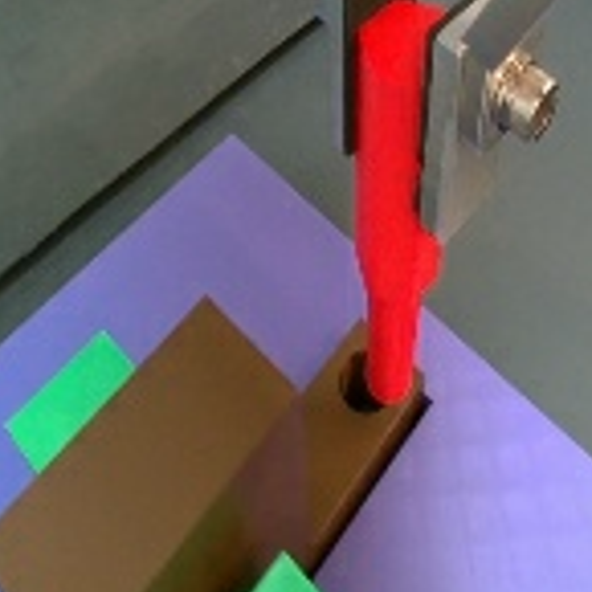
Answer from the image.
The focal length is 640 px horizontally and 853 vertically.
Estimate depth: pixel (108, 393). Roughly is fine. approximately 0.17 m
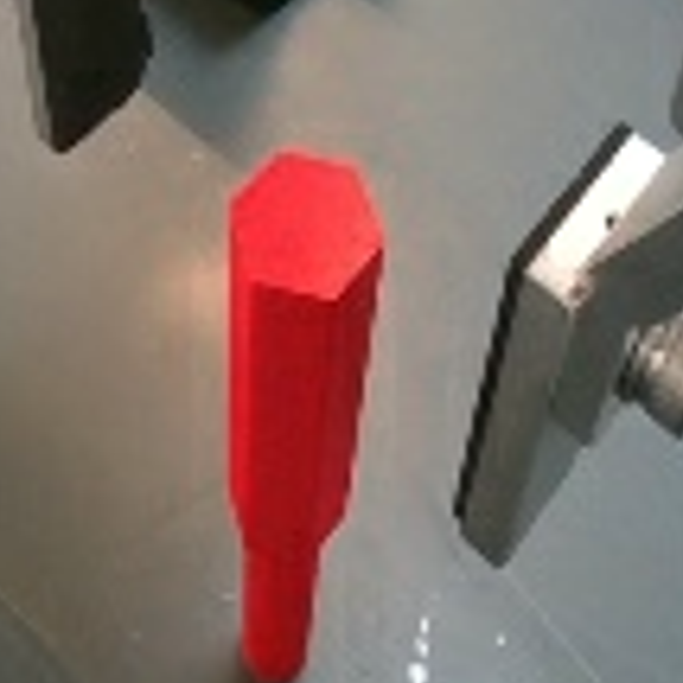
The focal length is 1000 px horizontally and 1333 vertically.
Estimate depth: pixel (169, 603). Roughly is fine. approximately 0.22 m
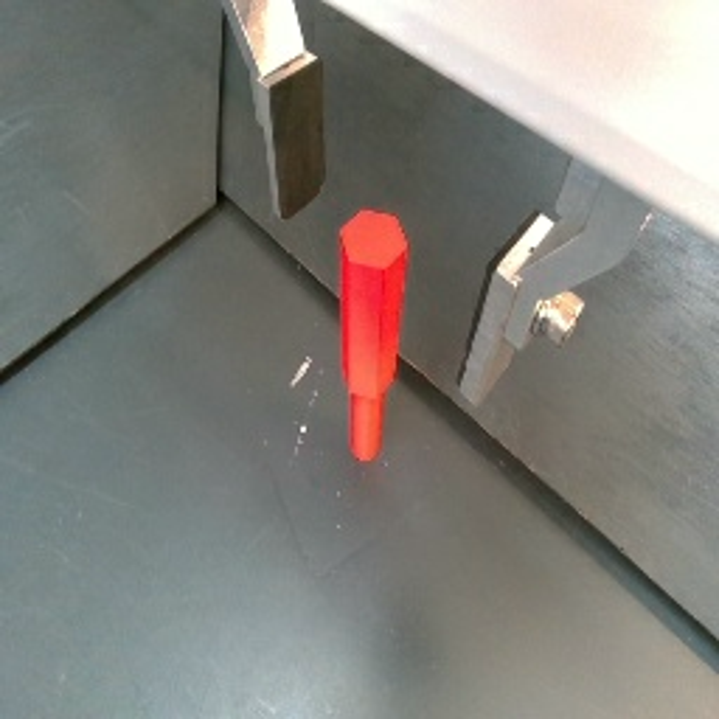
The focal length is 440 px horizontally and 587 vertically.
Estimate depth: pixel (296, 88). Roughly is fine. approximately 0.14 m
